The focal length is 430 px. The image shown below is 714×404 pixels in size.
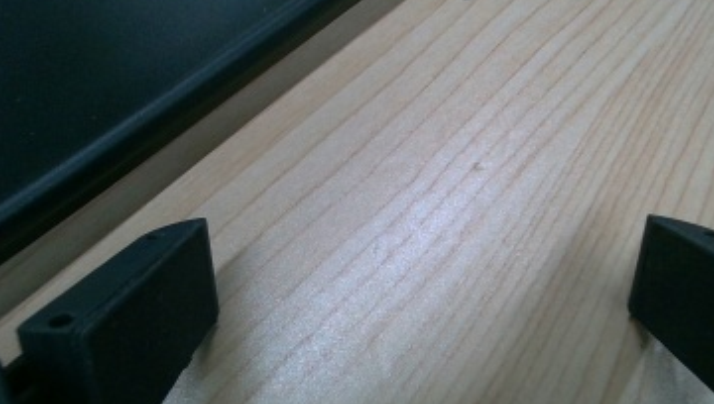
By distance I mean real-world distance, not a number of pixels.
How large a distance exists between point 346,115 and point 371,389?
0.08m

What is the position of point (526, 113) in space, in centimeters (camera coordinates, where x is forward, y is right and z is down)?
(13.0, 5.2, -2.7)

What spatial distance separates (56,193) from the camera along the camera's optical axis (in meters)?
0.12

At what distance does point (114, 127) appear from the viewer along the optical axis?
0.13 meters

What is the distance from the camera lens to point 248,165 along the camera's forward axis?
0.13 metres

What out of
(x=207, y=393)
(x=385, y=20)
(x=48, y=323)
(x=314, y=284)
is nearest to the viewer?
(x=48, y=323)

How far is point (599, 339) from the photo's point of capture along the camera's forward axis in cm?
9.9

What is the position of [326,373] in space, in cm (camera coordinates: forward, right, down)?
(9.9, -0.7, 4.0)

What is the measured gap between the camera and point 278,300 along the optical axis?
10.8cm

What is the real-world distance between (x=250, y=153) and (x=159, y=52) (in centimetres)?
5.0

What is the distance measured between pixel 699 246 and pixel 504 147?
0.06 meters

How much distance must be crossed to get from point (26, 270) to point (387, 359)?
95mm

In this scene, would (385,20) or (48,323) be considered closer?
(48,323)

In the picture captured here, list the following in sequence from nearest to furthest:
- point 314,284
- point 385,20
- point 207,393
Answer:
point 207,393 < point 314,284 < point 385,20

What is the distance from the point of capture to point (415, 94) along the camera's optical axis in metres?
0.14

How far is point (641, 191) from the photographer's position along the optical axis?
11.7 centimetres

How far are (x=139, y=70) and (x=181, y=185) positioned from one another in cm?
4.4

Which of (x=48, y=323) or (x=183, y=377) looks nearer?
(x=48, y=323)

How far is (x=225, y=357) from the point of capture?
91mm

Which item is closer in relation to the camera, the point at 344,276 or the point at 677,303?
the point at 677,303

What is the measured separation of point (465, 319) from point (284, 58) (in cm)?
10.0

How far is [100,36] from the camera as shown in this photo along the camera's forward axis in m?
0.15

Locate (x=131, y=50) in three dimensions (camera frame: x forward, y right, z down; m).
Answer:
(0.143, -0.073, -0.049)
